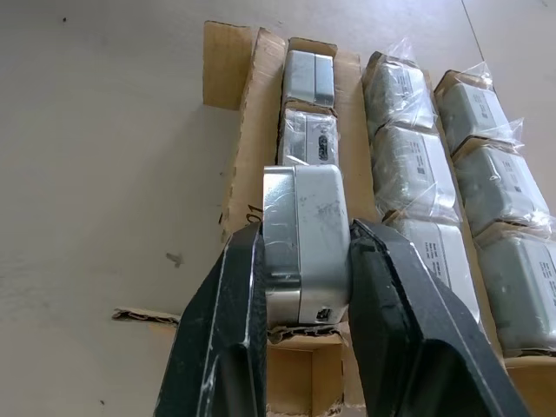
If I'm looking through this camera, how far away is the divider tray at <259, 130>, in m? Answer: Around 0.154 meters.
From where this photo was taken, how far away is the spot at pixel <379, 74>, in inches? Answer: Around 7.0 inches.
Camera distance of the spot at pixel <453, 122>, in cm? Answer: Around 17.9 centimeters.
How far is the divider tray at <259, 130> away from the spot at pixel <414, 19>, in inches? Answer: Around 8.8 inches.
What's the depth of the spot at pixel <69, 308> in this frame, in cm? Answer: Around 13.1 centimeters.
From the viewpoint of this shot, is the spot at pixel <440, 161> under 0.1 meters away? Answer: No.
